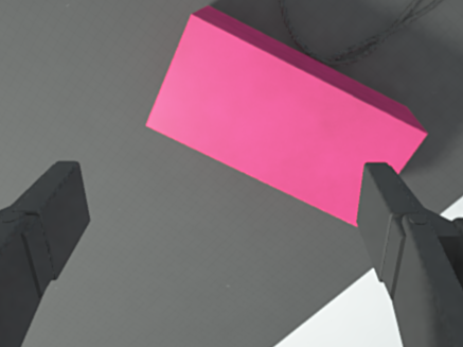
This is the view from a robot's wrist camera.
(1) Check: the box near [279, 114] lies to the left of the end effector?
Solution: no
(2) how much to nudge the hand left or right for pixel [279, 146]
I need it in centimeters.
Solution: 3.6 centimeters right
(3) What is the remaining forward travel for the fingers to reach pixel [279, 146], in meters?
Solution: 0.188 meters
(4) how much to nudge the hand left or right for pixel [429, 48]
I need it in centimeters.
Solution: 17.2 centimeters right
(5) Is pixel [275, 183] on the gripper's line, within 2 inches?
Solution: no
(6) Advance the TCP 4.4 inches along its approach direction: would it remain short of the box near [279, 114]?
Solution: yes
